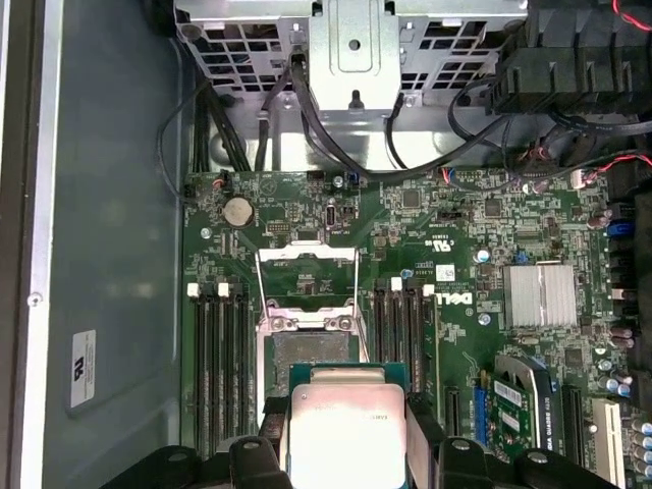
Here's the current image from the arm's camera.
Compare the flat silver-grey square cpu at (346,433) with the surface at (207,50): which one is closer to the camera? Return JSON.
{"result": "flat silver-grey square cpu at (346,433)"}
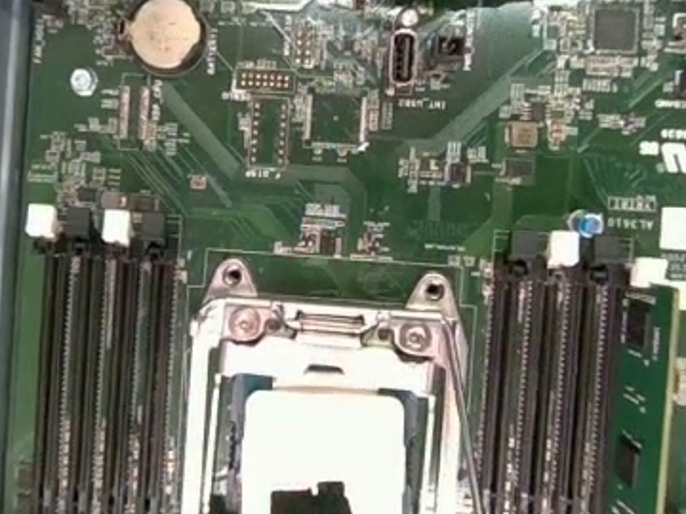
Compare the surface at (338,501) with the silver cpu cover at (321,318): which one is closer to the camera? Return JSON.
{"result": "surface at (338,501)"}
